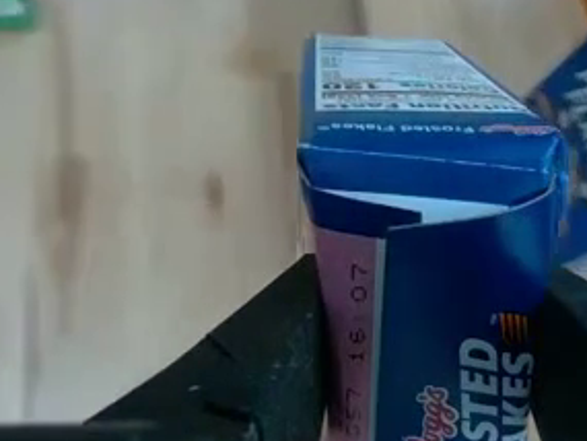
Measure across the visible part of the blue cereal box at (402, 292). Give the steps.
Real size ≈ 2.9 cm
Opposite edges: (322, 292), (542, 292)
Apparent size = 542 - 322 = 220 px
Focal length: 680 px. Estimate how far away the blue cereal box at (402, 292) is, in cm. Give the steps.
Depth = focal length × real size / apparent size = 680 × 2.9 / 220 = 9.0 cm
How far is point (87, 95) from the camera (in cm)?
33.6
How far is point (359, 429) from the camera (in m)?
0.093
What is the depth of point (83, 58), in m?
0.342
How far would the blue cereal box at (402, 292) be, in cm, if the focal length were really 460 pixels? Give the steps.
Depth = focal length × real size / apparent size = 460 × 2.9 / 220 = 6.1 cm
